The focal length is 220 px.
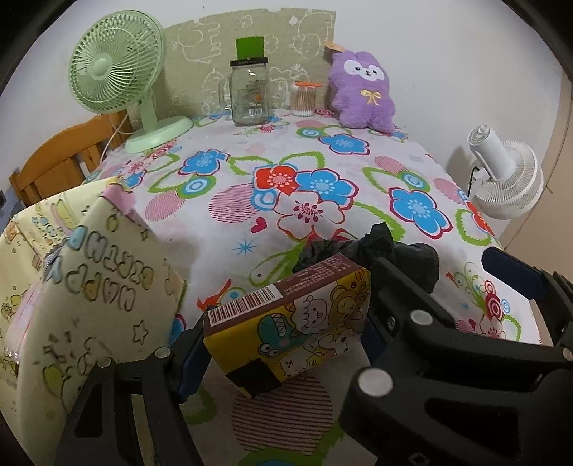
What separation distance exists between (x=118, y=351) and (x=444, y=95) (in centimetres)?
77.8

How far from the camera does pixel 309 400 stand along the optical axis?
10.4cm

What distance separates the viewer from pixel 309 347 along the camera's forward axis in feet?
0.293

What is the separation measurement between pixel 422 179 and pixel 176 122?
1.602 ft

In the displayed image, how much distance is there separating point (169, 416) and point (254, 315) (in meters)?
0.046

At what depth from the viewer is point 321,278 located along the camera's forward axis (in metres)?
0.087

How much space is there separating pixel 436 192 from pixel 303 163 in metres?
0.183

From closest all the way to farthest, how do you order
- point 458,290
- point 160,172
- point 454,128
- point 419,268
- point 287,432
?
point 287,432 → point 419,268 → point 458,290 → point 160,172 → point 454,128

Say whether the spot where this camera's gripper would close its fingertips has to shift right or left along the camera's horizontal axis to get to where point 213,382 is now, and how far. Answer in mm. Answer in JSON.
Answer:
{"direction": "left", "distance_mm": 45}

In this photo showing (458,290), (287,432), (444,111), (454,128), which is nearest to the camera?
(287,432)

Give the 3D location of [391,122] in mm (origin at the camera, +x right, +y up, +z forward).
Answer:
(211, 262, 361)

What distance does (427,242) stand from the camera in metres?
0.180

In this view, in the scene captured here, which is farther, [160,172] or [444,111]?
[444,111]

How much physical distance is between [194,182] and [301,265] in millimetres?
187

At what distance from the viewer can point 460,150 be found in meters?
0.514

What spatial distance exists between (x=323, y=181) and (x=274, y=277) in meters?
0.135

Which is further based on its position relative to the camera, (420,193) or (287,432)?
(420,193)

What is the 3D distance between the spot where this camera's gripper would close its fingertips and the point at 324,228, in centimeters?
8.6

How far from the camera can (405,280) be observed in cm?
7.5

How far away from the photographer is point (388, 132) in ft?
1.218

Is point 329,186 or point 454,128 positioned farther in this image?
point 454,128

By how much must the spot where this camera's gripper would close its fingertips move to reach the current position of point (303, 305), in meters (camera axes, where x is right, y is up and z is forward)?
(0.006, 0.014, -0.050)

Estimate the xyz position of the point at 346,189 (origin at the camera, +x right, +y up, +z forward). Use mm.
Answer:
(63, 67, 228)

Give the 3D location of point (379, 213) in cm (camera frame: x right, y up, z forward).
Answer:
(9.0, 3.7, 20.4)

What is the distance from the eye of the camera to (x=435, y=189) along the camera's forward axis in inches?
9.53

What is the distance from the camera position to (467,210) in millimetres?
218

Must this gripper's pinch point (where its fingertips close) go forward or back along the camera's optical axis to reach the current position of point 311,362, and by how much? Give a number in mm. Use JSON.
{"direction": "back", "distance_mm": 36}
